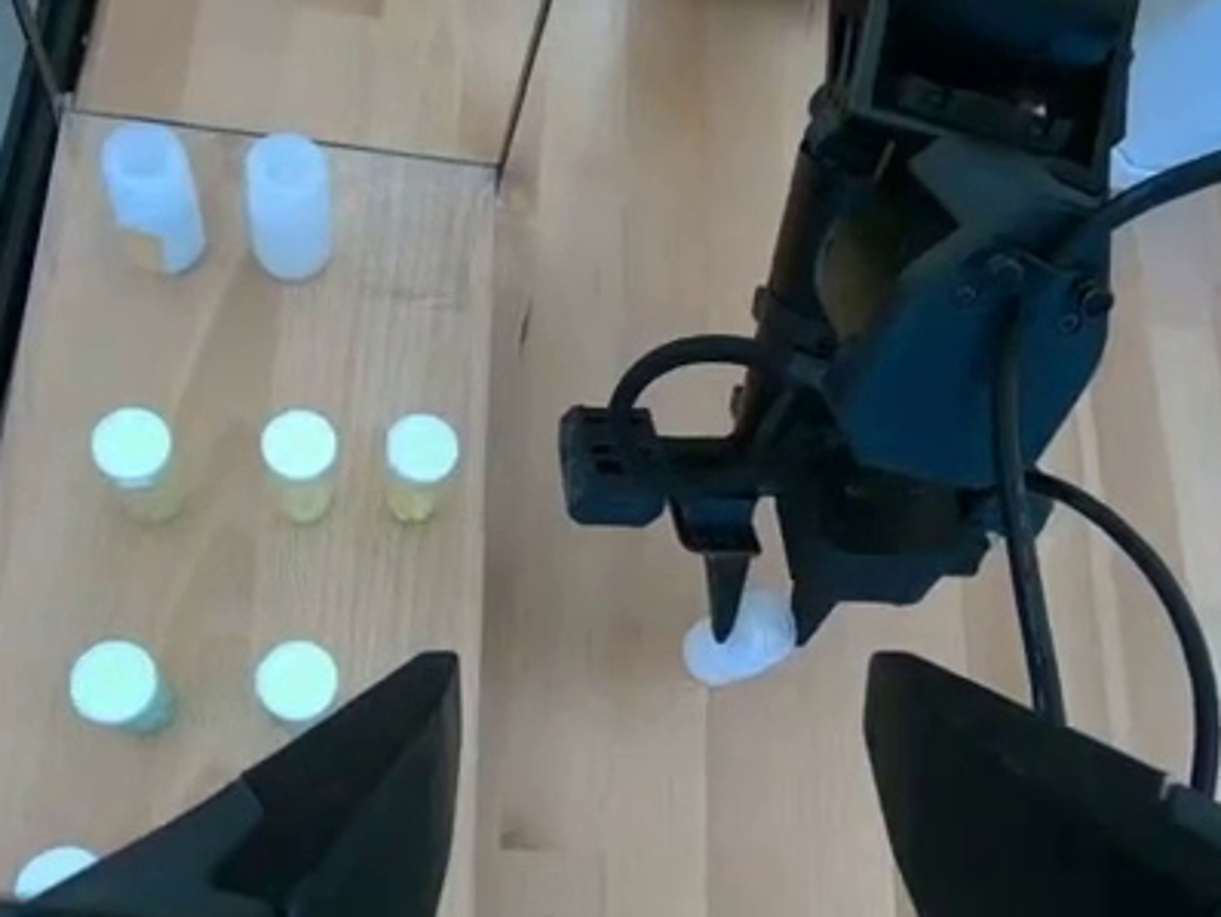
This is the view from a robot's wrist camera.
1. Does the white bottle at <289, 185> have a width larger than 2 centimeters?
yes
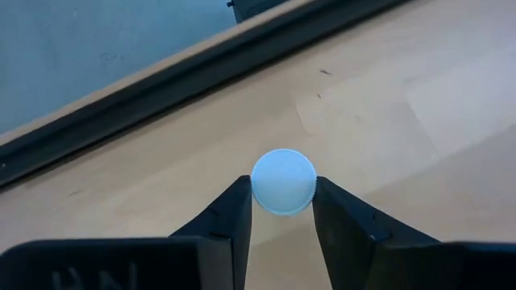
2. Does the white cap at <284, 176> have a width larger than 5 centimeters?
no
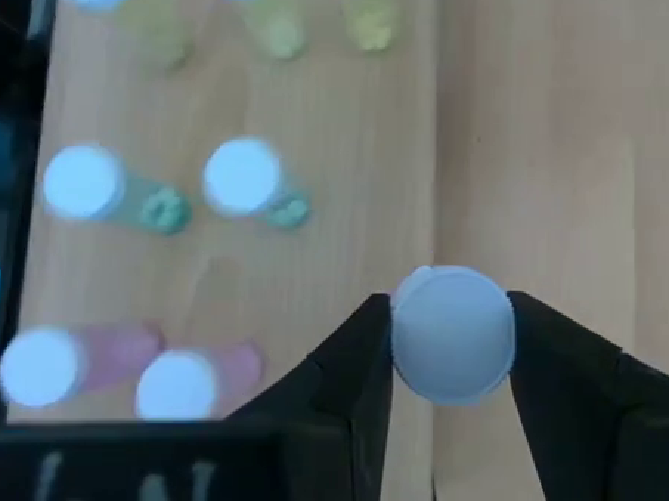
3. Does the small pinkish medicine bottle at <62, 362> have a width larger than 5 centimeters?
no
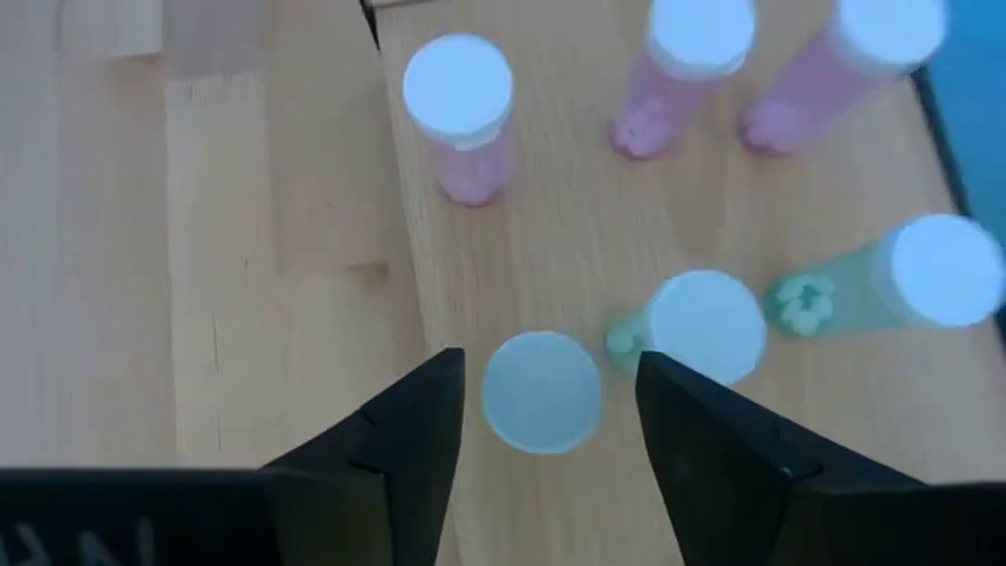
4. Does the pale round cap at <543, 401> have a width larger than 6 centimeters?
no
